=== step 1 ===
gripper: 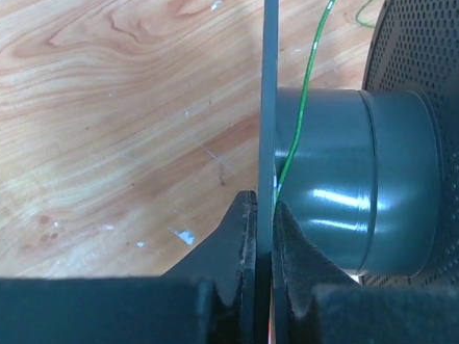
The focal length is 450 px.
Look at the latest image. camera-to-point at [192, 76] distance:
0.304 metres
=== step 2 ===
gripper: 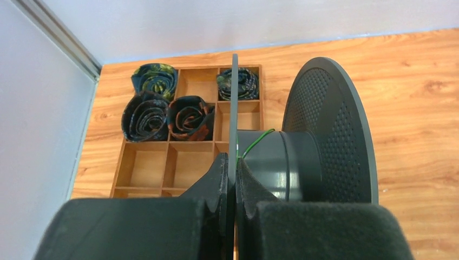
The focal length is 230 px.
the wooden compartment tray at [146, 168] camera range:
0.453 metres
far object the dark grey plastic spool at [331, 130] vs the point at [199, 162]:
The point at [199, 162]
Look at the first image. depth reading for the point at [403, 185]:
0.160 metres
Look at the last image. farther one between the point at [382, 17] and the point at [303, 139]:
The point at [382, 17]
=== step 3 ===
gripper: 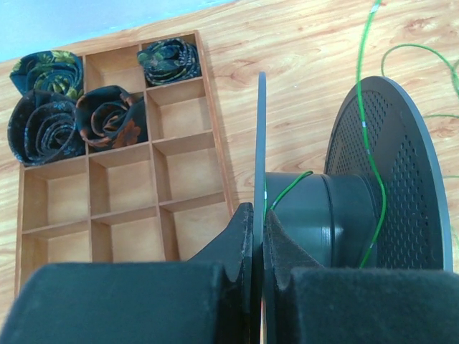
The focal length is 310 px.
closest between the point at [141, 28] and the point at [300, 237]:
The point at [300, 237]
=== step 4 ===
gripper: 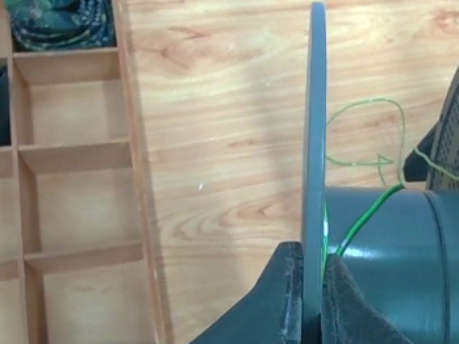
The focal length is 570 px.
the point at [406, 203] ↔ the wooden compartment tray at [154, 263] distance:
0.282 metres
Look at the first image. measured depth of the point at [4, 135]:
0.278 metres
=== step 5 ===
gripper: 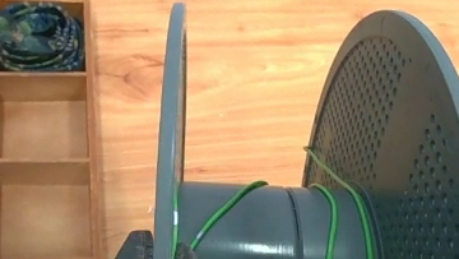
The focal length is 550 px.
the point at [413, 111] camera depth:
0.148 metres
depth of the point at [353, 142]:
0.183 metres
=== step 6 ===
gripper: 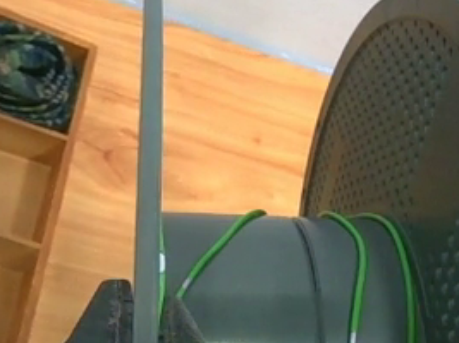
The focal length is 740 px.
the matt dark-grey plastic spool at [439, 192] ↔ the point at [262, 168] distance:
0.489 metres
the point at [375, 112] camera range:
0.195 metres
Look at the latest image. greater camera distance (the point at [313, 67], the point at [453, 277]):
The point at [313, 67]
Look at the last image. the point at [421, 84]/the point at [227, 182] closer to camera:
The point at [421, 84]
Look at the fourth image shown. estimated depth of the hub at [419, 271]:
0.154 metres
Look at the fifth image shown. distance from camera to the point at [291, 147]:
0.558 metres
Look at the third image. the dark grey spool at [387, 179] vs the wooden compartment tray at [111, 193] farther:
The wooden compartment tray
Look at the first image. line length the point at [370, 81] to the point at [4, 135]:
0.215 metres
